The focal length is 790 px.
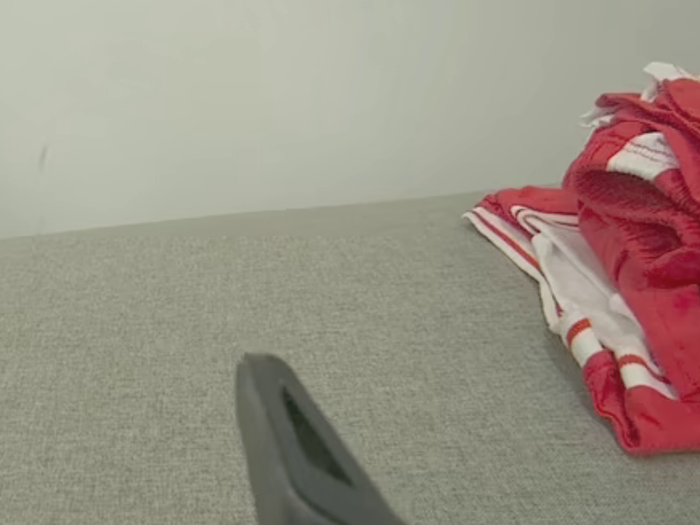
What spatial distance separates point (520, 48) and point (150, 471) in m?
0.450

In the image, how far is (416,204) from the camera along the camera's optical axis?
1.560 feet

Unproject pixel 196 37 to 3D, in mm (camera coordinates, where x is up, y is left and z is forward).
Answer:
(159, 107, 561)

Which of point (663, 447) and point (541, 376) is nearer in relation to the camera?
point (663, 447)

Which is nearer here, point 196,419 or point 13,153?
point 196,419

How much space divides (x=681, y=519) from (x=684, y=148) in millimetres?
131

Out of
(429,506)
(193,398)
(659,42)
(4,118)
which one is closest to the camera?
(429,506)

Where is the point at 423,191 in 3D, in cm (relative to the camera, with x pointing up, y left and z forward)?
(5.2, -5.0, 64.1)

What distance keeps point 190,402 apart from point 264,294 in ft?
0.282

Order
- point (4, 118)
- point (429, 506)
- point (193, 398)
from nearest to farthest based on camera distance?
point (429, 506), point (193, 398), point (4, 118)

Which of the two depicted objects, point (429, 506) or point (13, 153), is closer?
point (429, 506)

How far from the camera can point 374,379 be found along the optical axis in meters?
0.305

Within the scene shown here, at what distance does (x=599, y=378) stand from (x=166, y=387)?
0.477 ft

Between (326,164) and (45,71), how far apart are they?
22.0 centimetres

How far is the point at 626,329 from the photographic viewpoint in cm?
31.4

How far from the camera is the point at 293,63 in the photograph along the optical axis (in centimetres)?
58.1

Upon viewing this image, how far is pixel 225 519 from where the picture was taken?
0.238m

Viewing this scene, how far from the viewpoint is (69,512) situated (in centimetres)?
23.3

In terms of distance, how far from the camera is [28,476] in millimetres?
245

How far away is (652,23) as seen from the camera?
61.6 centimetres

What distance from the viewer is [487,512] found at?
0.252 m

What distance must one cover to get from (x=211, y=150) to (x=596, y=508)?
41.2cm

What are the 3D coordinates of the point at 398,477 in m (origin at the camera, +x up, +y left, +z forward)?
(-0.067, -0.014, 0.260)
